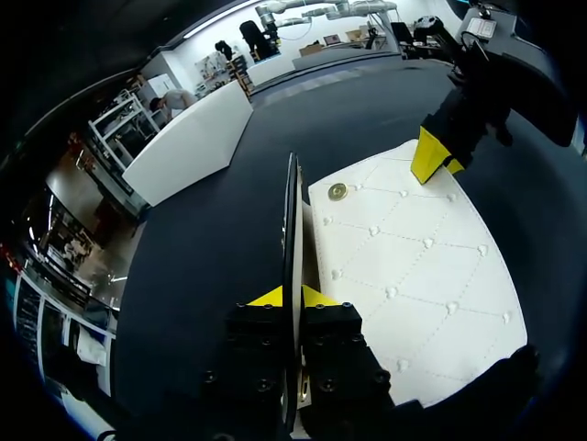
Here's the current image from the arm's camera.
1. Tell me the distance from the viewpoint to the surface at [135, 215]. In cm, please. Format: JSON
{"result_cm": 262.2}
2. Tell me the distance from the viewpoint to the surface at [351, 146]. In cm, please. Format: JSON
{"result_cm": 29.2}
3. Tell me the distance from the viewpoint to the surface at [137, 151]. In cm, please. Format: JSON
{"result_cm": 243.9}
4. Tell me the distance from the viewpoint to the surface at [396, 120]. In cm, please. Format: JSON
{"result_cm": 29.6}
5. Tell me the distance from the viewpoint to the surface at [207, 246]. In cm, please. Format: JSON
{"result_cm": 27.3}
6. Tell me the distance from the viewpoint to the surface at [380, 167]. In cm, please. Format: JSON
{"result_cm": 16.5}
